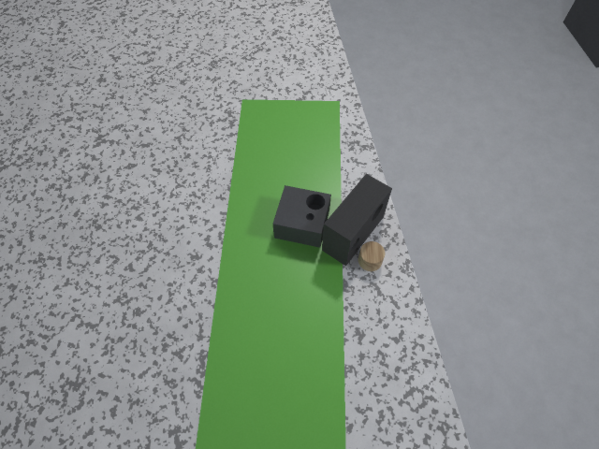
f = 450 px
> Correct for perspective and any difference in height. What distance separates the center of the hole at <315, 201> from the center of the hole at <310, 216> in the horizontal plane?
3.1 cm.
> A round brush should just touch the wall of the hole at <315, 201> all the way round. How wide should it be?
3.2 cm.
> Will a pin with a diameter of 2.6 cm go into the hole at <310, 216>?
No.
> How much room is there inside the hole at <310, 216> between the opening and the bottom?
1.0 cm.
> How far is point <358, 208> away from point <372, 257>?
8.5 cm.
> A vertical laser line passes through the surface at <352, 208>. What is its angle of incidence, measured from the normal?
0°.
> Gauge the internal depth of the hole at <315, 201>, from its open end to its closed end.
3.3 cm.
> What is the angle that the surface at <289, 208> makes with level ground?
0°.
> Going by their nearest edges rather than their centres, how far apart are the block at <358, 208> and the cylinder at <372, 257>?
0.6 cm.
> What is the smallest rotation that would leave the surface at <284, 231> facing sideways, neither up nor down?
1°.
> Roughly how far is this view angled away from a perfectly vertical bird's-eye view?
30°.
